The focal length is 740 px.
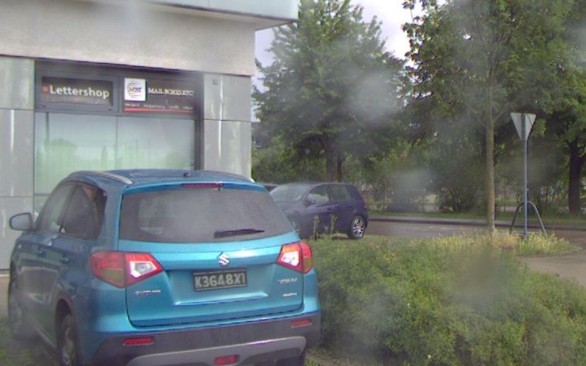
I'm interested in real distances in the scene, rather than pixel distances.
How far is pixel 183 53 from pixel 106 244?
26.2 ft

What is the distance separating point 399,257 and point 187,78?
266 inches

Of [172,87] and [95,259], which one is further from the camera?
[172,87]

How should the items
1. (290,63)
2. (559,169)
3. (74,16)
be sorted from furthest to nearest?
(559,169)
(290,63)
(74,16)

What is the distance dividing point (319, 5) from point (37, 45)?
78.9ft

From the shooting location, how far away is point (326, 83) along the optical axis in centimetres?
3285

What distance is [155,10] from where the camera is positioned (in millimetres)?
12033

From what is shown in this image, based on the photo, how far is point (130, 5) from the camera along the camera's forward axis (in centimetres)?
1183

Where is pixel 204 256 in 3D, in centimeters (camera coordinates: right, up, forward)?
(-58, -46, 483)

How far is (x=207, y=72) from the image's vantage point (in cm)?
1252

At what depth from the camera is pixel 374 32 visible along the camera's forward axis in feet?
110

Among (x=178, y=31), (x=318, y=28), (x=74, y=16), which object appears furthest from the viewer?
(x=318, y=28)

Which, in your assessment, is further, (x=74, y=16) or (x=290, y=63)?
(x=290, y=63)

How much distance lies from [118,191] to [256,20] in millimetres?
9121

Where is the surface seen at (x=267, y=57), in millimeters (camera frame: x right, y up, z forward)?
(-1213, 5682, 34561)

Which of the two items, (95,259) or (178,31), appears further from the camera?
(178,31)

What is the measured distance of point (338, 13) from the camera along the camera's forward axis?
114ft

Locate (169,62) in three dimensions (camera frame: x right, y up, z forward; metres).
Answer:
(-2.07, 1.93, 12.28)

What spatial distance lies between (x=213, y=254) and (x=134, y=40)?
25.5 ft

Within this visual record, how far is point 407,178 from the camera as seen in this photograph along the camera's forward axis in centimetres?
4431

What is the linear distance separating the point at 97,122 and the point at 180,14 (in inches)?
86.4

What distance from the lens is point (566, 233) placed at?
1674cm

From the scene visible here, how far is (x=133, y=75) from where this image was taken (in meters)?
12.1
